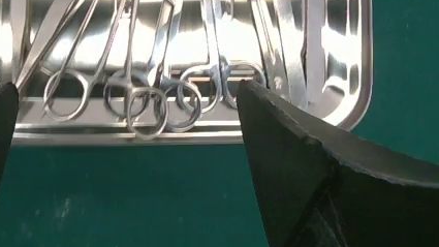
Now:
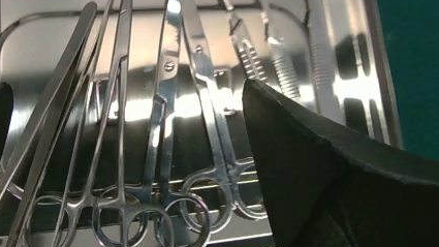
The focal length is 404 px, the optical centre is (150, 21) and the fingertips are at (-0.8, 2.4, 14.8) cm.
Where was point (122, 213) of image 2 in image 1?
[127, 91]
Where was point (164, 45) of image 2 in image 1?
out of view
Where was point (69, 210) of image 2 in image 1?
[84, 83]
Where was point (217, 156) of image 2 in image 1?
[212, 55]
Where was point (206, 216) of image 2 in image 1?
[198, 102]
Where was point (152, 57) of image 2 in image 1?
out of view
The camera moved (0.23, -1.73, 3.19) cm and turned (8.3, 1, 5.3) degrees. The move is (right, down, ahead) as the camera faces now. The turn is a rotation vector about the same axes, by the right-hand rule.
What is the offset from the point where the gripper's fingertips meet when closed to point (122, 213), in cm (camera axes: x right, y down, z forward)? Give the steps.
Match in image 1: (127, 91)
Lens distortion: small
With the camera's turn undone = (127, 91) rotated by (-8.3, -1, -5.3) degrees = (129, 156)
Shift in y = 156 - 213 = -57 px
Pixels from centre = 156 - 21 = 135 px
Depth = (focal length · move down - pixels from centre · move ahead) / shift = (404 · (-1.73) - 135 · 3.19) / (-57) = (-698.92 - 430.65) / (-57) = -1129.57 / (-57) = 19.8 cm
Right of the camera = (x - centre x) · depth / focal length = (122 - 150) · 19.8 / 404 = -1.4 cm
Down from the camera = (y - centre y) · depth / focal length = (213 - 21) · 19.8 / 404 = 9.4 cm
Offset = (right, down, depth) - fingertips = (-1.4, 9.4, 19.8) - (-0.8, 2.4, 14.8) = (-0.6, 7.0, 5.0) cm
Is that point where the fingertips would close? no
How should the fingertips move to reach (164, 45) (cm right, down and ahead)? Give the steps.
Match in image 1: out of view, so can't triangulate
Estimated depth ≈ 21.1 cm
Right of the camera = (x - centre x) · depth / focal length = (164 - 150) · 21.1 / 404 = 0.7 cm
Down from the camera = (y - centre y) · depth / focal length = (45 - 21) · 21.1 / 404 = 1.3 cm
Offset = (right, down, depth) - fingertips = (0.7, 1.3, 21.1) - (-0.8, 2.4, 14.8) = (1.5, -1.1, 6.3) cm
Is that point where the fingertips would close? no
